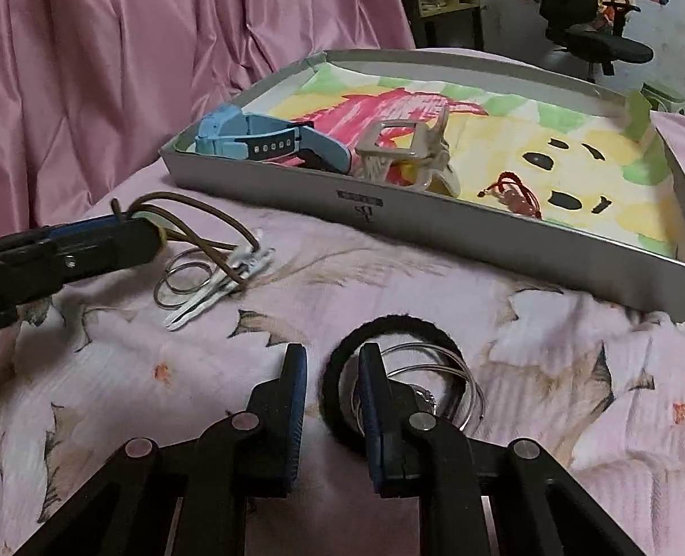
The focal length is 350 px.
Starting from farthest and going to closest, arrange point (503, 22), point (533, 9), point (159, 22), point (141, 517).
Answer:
1. point (503, 22)
2. point (533, 9)
3. point (159, 22)
4. point (141, 517)

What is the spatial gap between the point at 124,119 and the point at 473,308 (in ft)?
1.626

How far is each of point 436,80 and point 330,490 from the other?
0.365 meters

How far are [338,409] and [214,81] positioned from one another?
599 millimetres

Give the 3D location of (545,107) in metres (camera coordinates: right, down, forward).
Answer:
(0.195, -0.159, 0.262)

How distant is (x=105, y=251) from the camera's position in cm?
10.8

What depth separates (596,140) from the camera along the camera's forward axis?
0.719 feet

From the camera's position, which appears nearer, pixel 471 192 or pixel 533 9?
pixel 471 192

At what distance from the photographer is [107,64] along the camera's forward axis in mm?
329

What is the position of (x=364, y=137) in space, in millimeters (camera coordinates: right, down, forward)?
(12, -77, 181)

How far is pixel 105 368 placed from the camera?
0.112 meters

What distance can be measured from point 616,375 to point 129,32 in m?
0.567

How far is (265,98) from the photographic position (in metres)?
0.302

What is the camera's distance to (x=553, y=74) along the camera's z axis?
0.254 metres

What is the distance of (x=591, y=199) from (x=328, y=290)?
170mm

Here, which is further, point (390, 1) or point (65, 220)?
point (390, 1)

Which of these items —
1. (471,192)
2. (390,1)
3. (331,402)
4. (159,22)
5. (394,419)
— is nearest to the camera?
(394,419)

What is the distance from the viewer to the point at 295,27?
0.727 meters

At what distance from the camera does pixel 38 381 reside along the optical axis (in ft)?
0.354

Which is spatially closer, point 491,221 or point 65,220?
point 491,221

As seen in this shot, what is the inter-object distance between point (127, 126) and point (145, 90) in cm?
5.8

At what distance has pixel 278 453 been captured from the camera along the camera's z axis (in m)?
0.070

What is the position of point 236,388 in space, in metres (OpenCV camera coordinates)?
(-0.035, 0.037, 0.109)
